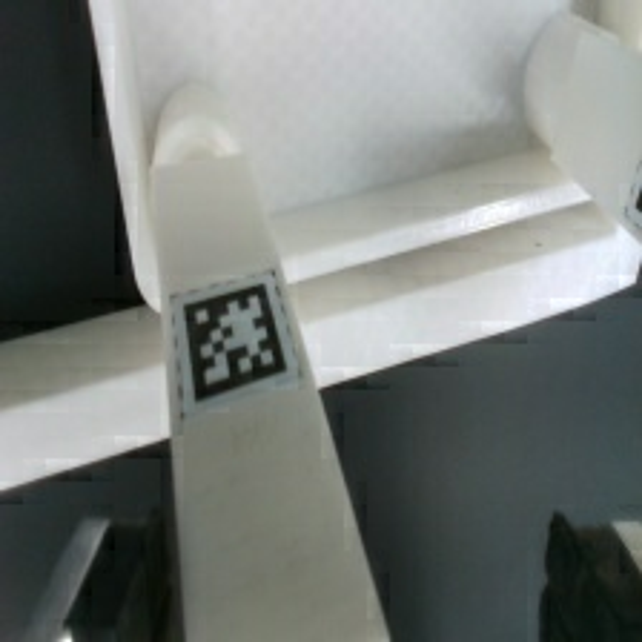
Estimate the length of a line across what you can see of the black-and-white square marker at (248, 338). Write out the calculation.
Physical span ≈ 2.5 cm
Edges: (179, 357), (287, 328)
Span in pixels = √((287 - 179)² + (357 - 328)²) = 112 px
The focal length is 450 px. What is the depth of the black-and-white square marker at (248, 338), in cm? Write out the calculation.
Distance = focal length × physical span / span in pixels = 450 × 2.5 / 112 = 10.0 cm
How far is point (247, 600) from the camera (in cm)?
7.5
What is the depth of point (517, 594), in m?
0.327
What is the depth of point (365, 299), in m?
0.190
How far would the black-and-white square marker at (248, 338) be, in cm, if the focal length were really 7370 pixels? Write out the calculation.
Distance = focal length × physical span / span in pixels = 7370 × 2.5 / 112 = 164.5 cm
